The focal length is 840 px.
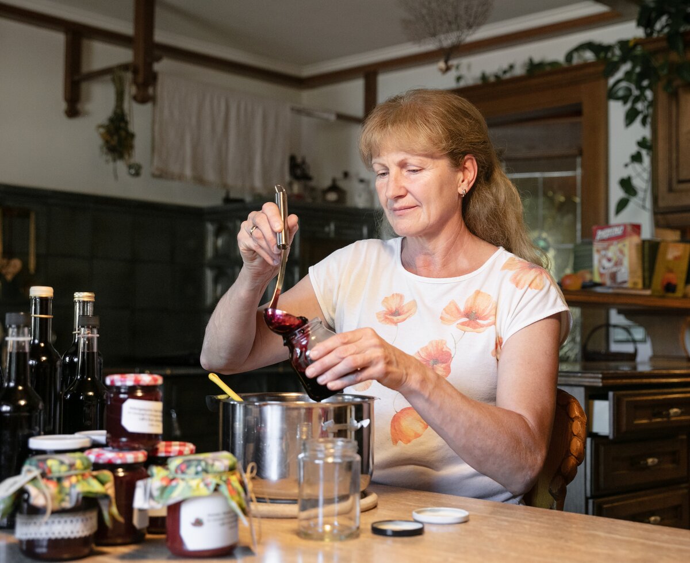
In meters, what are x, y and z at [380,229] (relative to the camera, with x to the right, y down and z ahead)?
(0.09, -0.12, 2.00)

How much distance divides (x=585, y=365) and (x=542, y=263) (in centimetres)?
154

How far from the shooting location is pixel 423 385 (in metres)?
1.25

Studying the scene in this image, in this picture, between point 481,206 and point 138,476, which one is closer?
point 138,476

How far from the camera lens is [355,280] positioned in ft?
5.89

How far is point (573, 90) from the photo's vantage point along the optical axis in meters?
5.01

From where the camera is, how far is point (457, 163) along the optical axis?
1.71 meters

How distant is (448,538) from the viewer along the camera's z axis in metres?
1.03

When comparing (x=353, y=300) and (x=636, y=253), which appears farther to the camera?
(x=636, y=253)

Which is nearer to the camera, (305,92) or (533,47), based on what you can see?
(533,47)

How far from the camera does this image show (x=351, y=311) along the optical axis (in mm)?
1780

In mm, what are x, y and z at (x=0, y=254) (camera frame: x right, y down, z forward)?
(-2072, -164, 5055)

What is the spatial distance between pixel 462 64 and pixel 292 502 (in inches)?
197

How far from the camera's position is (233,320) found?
1.64 m

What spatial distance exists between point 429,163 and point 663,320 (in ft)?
9.40

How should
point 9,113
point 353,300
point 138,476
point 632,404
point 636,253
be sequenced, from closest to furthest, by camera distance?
point 138,476 → point 353,300 → point 632,404 → point 636,253 → point 9,113

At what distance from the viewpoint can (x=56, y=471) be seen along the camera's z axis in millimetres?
885

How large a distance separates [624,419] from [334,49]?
423 cm

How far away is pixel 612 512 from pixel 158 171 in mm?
3796

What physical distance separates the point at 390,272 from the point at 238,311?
35cm

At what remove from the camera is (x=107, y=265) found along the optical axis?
18.5 feet

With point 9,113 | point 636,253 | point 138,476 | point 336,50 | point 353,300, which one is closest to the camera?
point 138,476

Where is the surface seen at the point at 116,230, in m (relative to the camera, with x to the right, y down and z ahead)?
(-1.54, -0.34, 5.65)
